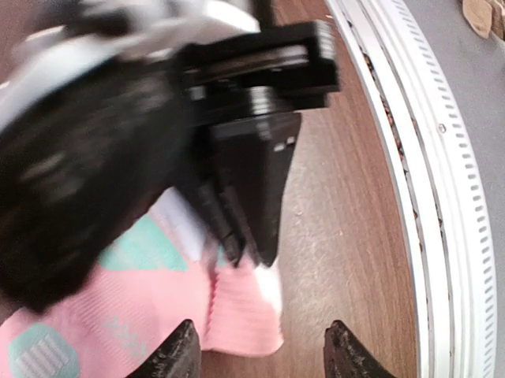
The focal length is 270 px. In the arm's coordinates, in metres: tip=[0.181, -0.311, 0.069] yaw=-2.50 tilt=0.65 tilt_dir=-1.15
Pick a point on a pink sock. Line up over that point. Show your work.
Pink sock: at (163, 275)
Spot straight below the gripper: (250, 313)
Error right in the picture ≈ -0.047 m
Error up in the picture ≈ 0.018 m
Picture right, in the arm's axes = (cos(yaw), sin(yaw)) = (cos(-2.50), sin(-2.50)) = (-0.801, -0.598)
Picture up, in the arm's axes = (-sin(yaw), cos(yaw)) = (0.598, -0.801)
Move = error right · picture right + error up · picture up = -0.047 · (-0.801, -0.598) + 0.018 · (0.598, -0.801) = (0.048, 0.014) m
Goal = tip + move = (0.181, -0.311) + (0.048, 0.014) = (0.229, -0.297) m
Distance to move = √(0.048² + 0.014²) = 0.050 m
Lined up before moving (within 0.02 m)? 0.050 ≥ 0.02, so no
